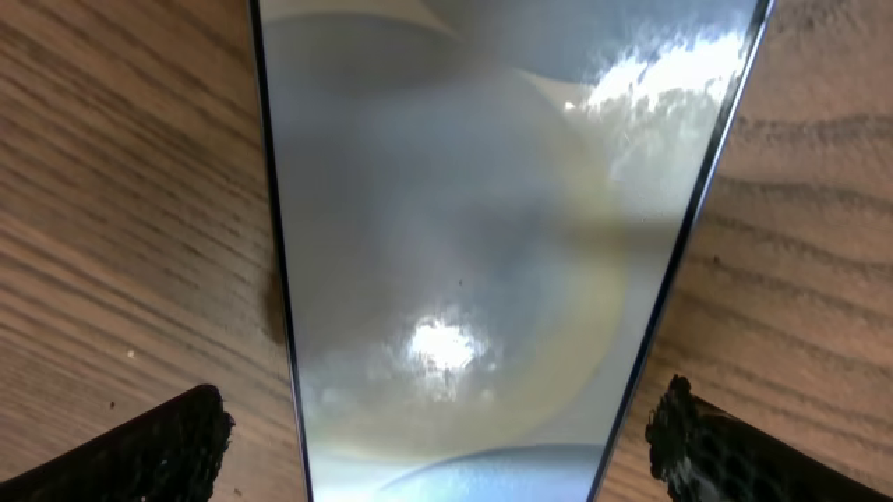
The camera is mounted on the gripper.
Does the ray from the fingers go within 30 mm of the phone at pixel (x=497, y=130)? no
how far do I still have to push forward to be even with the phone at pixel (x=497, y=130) That'd be 0.8 cm.
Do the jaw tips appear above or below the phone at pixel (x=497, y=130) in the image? In the image, the jaw tips are below the phone at pixel (x=497, y=130).
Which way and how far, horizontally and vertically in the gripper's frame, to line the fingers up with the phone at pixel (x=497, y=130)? Go 0.9 cm right and 5.7 cm up.
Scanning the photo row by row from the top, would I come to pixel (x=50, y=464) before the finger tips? No.
